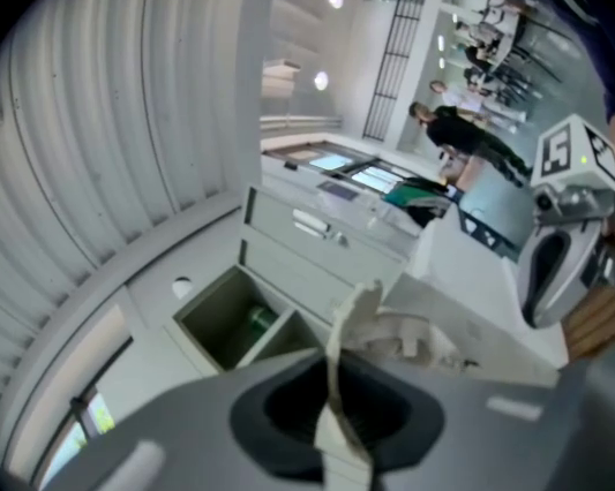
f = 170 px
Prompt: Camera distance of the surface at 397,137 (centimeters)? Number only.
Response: 493.1

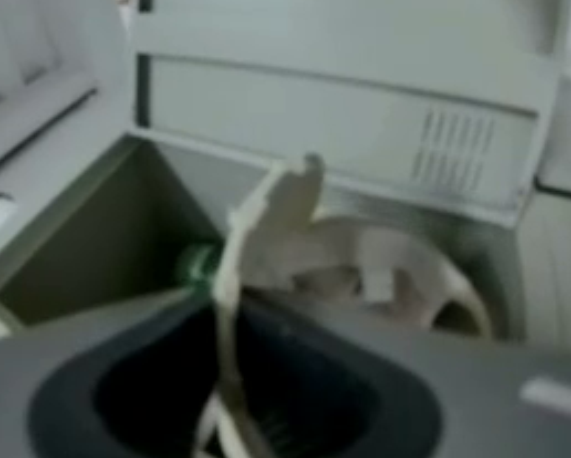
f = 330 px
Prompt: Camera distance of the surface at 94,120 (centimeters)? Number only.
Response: 112.1

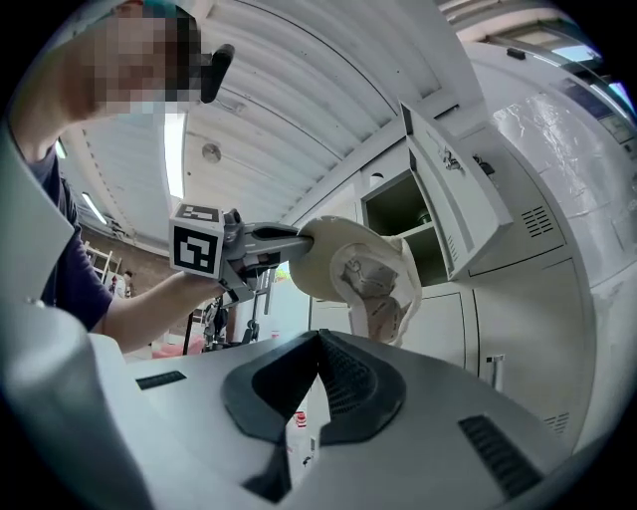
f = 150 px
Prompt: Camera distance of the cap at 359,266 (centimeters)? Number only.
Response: 24.9

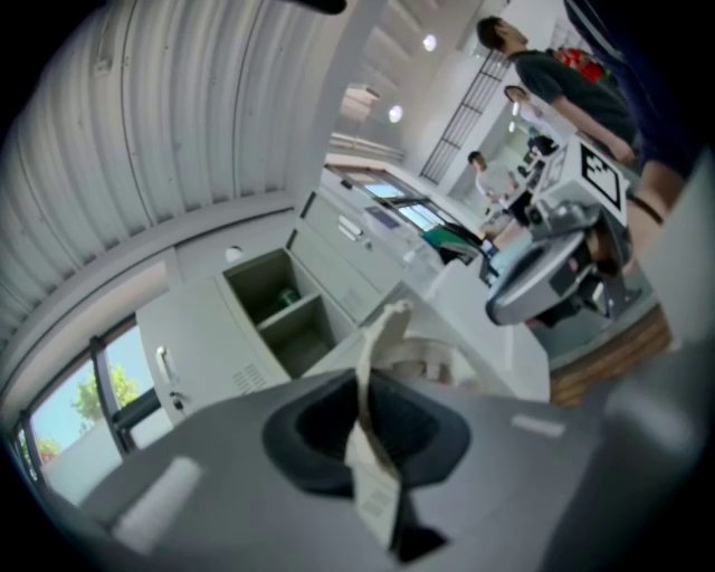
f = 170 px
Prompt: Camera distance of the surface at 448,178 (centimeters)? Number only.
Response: 491.6

